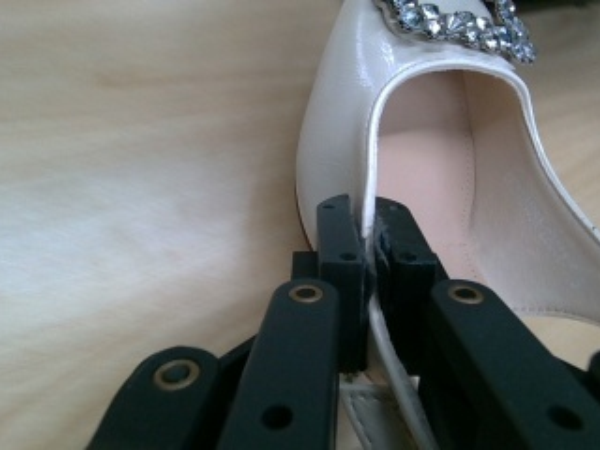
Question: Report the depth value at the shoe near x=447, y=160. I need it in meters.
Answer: Around 0.176 meters.

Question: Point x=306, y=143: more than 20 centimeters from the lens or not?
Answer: No.

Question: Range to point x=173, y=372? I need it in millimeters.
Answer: Around 62 millimeters.

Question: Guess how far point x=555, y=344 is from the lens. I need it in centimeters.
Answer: Around 20.1 centimeters.

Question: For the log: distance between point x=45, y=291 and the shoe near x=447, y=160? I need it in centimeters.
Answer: Around 15.9 centimeters.

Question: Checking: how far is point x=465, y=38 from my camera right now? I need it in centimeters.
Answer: Around 12.9 centimeters.

